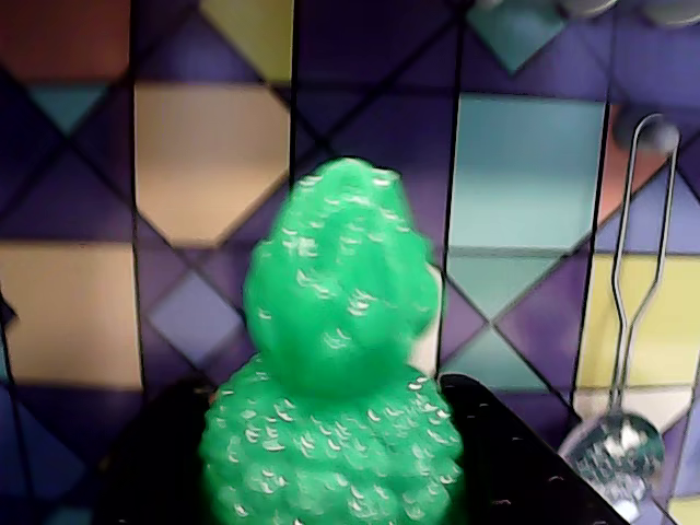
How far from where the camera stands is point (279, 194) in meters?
0.24

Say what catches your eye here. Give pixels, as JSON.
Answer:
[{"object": "green pineapple", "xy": [334, 361]}]
